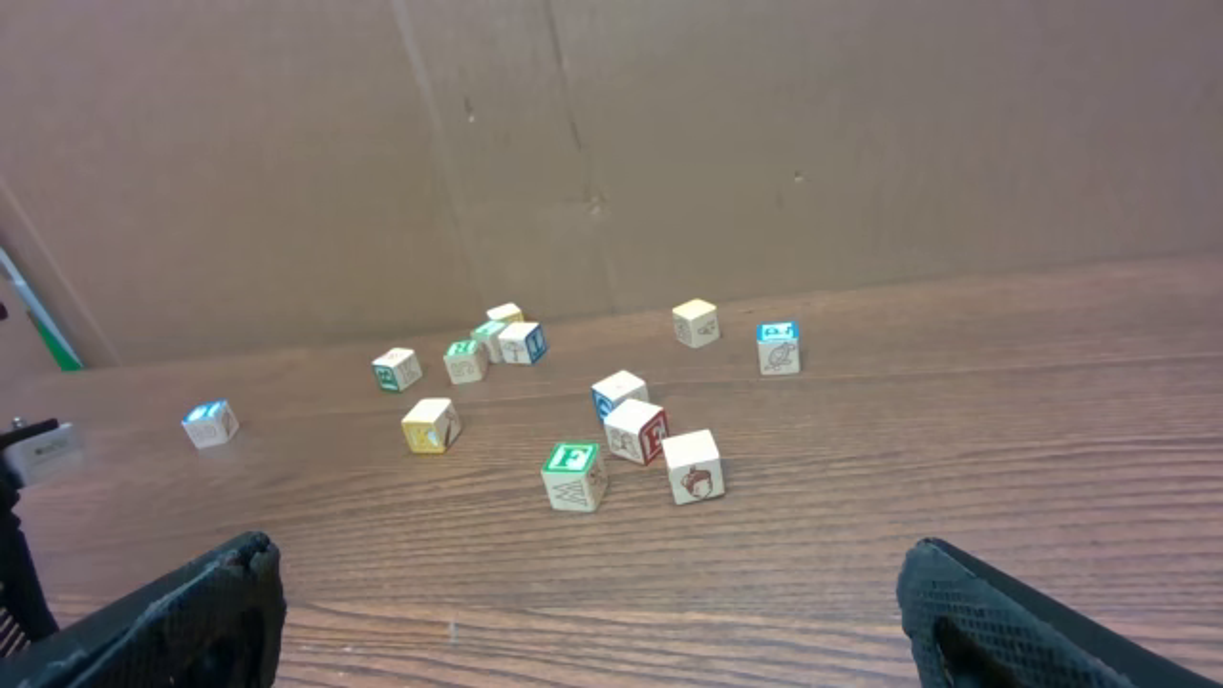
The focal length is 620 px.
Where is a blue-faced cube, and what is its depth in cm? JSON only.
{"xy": [774, 333], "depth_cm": 47.9}
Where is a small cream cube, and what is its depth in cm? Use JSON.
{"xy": [694, 316], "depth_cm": 54.1}
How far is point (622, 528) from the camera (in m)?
0.367
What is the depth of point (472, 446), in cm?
48.0
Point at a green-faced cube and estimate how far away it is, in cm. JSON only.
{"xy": [465, 354], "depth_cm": 57.0}
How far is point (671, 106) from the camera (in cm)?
55.5
